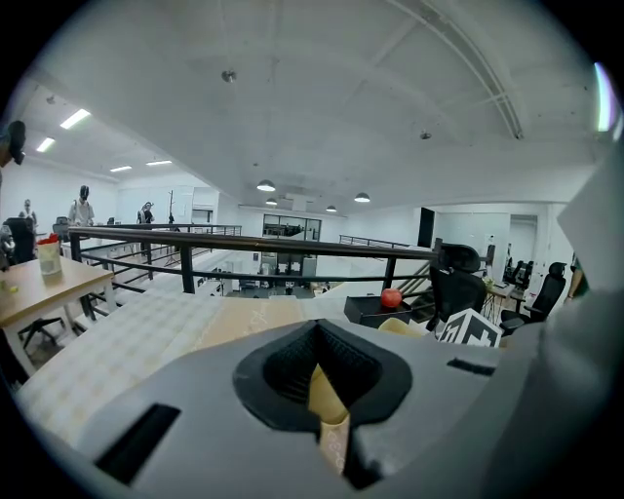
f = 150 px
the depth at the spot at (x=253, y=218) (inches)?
It's 265.8in away.

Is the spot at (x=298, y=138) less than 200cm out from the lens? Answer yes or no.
no

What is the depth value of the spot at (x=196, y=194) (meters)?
I'd estimate 4.222m.

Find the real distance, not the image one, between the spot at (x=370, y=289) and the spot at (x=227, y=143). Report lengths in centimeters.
Roughly 479.5cm in a straight line.

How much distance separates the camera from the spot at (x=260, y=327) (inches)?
That's 17.2in.

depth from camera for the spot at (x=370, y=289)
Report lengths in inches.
It's roughly 108.3in from the lens.

